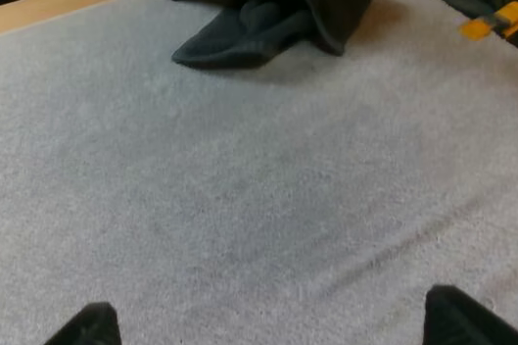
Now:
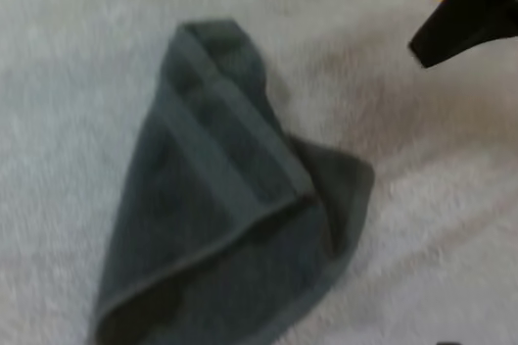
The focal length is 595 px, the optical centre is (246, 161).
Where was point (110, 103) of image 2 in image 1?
[157, 172]
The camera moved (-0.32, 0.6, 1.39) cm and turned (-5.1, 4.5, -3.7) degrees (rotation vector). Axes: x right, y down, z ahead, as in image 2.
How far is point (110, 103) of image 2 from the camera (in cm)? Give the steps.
In image 1: (157, 172)
Lens distortion: small
Corrected for the turn = (157, 172) rotated by (5.1, -4.5, 3.7) degrees = (109, 111)
Parallax in y = 111 - 103 = 8 px, too small to triangulate
Depth ≈ 51.9 cm
